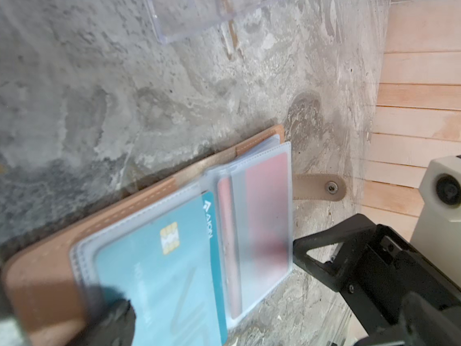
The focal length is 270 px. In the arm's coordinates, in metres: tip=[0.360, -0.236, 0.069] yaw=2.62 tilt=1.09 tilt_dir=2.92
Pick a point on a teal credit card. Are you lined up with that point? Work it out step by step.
Teal credit card: at (153, 268)
Spot straight below the gripper: (170, 267)
Gap right in the image ≈ -0.008 m
Gap up in the image ≈ 0.004 m
Image right, in the arm's axes = (cos(yaw), sin(yaw)) = (cos(2.62), sin(2.62)) = (-0.867, 0.498)
Image up, in the arm's axes = (-sin(yaw), cos(yaw)) = (-0.498, -0.867)
Move = gap right × image right + gap up × image up = -0.008 × (-0.867, 0.498) + 0.004 × (-0.498, -0.867) = (0.005, -0.007) m
Target = tip + move = (0.360, -0.236) + (0.005, -0.007) = (0.365, -0.243) m
Length of the move = √(0.005² + (-0.007)²) = 0.009 m
Lined up (within 0.02 m)? 0.009 < 0.02, so yes
